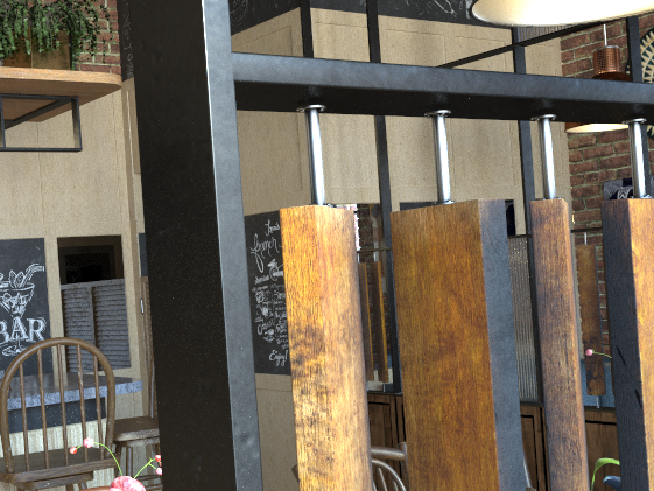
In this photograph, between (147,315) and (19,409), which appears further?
(147,315)

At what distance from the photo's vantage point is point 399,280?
477mm

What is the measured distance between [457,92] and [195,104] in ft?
0.40

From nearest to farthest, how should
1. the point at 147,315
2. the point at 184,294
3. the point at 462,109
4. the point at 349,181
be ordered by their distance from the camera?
1. the point at 184,294
2. the point at 462,109
3. the point at 349,181
4. the point at 147,315

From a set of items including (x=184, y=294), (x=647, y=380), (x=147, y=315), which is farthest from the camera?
(x=147, y=315)

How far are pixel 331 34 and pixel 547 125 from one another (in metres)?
4.30

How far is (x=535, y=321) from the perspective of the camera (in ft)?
12.0

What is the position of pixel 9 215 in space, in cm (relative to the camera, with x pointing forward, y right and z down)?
(540, -171, -17)

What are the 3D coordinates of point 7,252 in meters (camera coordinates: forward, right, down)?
(5.38, -1.71, 0.04)

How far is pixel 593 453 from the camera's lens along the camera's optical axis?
3506 millimetres

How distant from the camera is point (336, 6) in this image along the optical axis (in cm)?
475

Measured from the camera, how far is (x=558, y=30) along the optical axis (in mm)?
3544

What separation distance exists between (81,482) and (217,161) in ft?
10.9

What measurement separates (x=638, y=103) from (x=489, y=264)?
5.2 inches

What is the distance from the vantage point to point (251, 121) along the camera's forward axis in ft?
16.1

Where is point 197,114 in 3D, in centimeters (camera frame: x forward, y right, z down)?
(36, -5, -5)

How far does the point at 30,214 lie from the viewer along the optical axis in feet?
18.0

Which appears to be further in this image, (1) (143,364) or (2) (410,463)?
(1) (143,364)

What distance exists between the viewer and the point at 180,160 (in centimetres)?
37

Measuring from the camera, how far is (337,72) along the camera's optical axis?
1.28 ft

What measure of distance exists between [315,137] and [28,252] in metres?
5.29

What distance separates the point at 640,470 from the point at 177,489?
257mm
